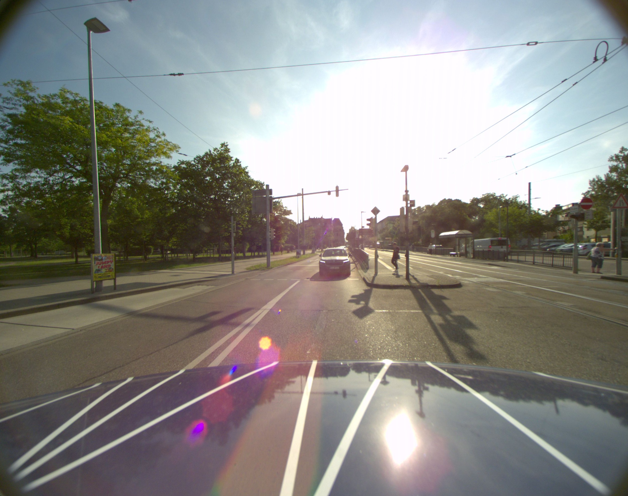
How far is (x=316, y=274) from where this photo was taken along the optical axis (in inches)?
549

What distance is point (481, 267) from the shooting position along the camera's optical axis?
15637 mm

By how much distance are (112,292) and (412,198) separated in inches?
544

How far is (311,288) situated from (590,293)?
9.16 m

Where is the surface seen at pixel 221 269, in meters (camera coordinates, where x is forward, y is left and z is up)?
(16.21, 6.87, -1.40)

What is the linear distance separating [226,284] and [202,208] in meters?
12.3

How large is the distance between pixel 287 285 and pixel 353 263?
11.5 m

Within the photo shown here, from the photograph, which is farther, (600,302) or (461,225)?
(461,225)

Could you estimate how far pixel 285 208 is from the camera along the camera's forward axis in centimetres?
3933

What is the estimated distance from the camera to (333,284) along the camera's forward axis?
973 centimetres

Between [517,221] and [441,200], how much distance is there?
44.5 meters

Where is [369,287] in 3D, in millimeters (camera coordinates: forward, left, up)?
(8410, -2055, -1403)

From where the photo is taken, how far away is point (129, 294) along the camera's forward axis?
7.65 metres

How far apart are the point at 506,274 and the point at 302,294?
1113 centimetres

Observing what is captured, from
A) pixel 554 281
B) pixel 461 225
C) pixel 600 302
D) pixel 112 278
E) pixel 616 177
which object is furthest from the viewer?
pixel 461 225

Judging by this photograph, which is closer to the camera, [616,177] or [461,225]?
[616,177]

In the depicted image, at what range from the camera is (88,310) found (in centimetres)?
608

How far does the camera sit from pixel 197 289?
9225 mm

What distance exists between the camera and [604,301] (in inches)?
240

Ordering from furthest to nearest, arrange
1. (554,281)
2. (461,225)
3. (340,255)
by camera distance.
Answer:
(461,225), (340,255), (554,281)

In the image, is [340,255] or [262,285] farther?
[340,255]

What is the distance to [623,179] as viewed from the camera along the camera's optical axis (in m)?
32.7

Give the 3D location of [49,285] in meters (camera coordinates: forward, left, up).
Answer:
(9.73, 11.72, -1.56)
